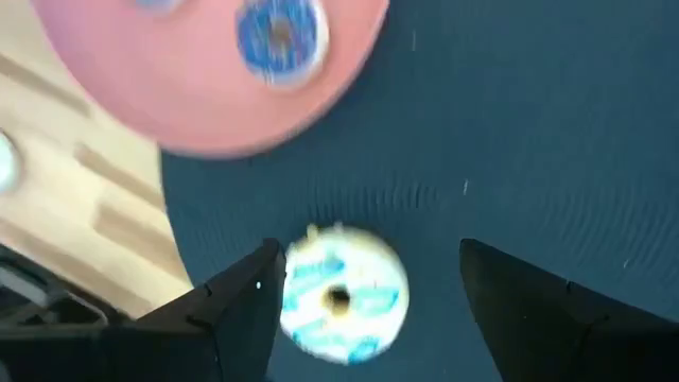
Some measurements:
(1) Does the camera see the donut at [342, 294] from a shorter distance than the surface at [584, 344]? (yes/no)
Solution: no
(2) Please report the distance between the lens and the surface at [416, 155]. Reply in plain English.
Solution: The surface at [416, 155] lies at roughly 20.6 cm from the camera.
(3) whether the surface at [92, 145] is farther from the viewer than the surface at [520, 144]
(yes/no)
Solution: yes
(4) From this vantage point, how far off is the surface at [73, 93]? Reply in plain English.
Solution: Relative to the camera, the surface at [73, 93] sits at a depth of 23.1 cm.
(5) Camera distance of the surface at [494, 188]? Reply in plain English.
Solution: Relative to the camera, the surface at [494, 188] sits at a depth of 20.3 cm.
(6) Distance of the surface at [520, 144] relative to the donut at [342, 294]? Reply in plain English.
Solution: Measured in 3D, the distance from the donut at [342, 294] to the surface at [520, 144] is 13.6 cm.
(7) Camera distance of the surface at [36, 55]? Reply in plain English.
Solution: The z-distance from the camera to the surface at [36, 55] is 22.8 cm.
